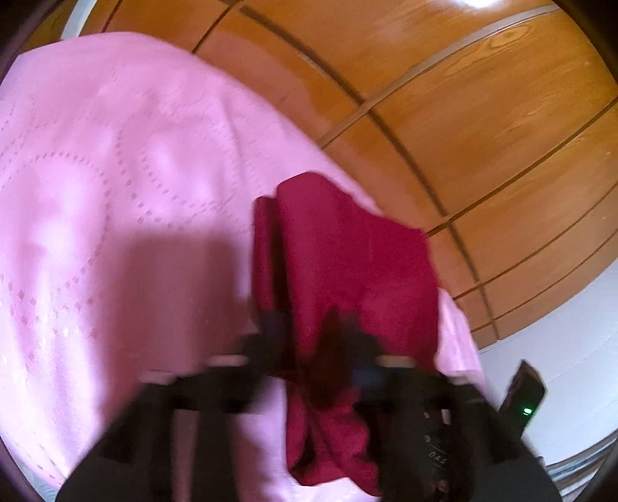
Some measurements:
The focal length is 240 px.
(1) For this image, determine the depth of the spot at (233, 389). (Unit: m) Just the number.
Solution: 0.068
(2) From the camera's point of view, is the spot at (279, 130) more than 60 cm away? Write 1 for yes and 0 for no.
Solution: 0
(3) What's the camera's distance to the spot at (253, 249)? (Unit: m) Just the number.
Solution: 0.177
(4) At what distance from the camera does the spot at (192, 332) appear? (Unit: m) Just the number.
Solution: 0.114
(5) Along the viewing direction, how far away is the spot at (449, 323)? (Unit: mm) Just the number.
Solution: 572
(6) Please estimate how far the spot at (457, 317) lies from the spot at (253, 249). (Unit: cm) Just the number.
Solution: 86.4
